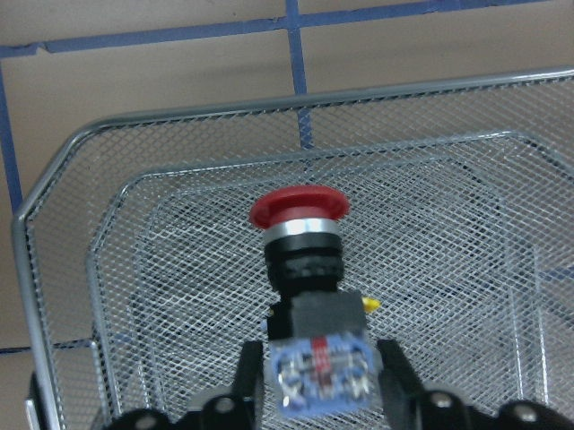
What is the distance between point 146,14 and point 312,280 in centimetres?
27.4

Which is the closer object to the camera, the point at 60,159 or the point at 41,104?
the point at 60,159

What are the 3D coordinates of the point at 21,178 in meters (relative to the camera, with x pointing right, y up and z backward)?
(-0.214, 0.029, -0.333)

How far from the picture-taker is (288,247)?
0.169 m

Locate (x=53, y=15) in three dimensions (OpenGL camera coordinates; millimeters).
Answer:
(-185, 157, -325)

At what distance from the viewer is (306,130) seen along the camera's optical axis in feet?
1.112

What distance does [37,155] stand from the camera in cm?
33.3

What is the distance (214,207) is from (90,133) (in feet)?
0.503

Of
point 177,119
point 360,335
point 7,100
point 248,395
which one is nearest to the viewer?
point 248,395

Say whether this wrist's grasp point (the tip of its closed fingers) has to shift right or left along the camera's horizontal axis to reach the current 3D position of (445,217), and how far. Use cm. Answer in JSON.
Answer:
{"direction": "right", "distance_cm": 10.7}

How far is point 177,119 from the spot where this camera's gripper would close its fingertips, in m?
0.117

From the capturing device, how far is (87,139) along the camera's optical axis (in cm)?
17.7

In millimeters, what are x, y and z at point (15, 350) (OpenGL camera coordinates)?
(-226, -112, -343)

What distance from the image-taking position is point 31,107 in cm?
33.0

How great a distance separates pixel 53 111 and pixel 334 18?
0.776ft

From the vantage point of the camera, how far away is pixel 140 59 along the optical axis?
0.330 meters

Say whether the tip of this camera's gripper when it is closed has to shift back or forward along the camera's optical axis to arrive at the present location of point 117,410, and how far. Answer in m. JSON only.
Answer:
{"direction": "forward", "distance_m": 0.060}

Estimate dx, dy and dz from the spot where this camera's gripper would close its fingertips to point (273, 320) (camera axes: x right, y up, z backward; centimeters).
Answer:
(-1.8, 1.6, -0.3)

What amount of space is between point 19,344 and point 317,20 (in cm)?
36.0

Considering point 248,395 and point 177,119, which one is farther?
point 177,119

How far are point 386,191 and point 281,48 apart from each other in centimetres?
14.1

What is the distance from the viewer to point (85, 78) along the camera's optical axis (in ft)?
1.082

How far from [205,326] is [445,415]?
22.6 cm

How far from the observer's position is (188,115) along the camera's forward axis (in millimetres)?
178

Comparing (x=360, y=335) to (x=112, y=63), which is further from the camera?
(x=112, y=63)

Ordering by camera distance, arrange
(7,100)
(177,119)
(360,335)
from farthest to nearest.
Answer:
(7,100) > (177,119) > (360,335)

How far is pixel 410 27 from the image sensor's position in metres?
0.337
